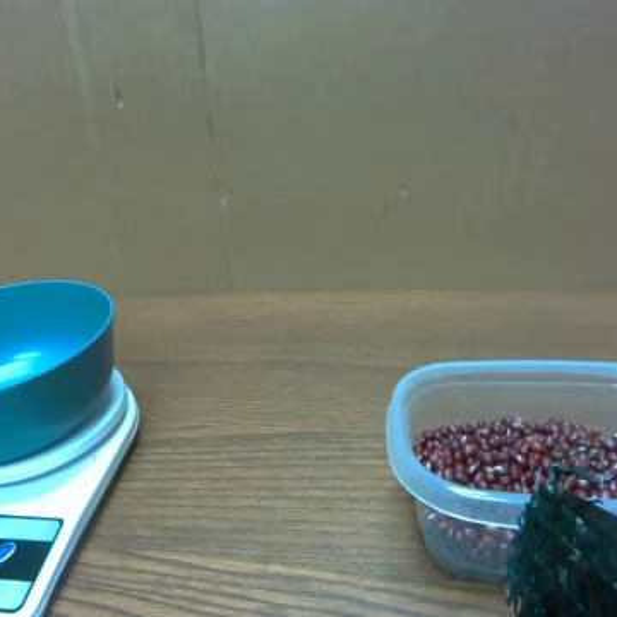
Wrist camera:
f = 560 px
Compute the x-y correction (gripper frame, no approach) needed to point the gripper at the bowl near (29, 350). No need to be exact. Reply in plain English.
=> Aligning the claw with the bowl near (29, 350) in gripper coordinates takes 18 centimetres to the left and 15 centimetres down.
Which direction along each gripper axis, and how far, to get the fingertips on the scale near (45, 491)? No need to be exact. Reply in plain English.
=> You'd move 13 centimetres to the left, 18 centimetres down and 19 centimetres forward.
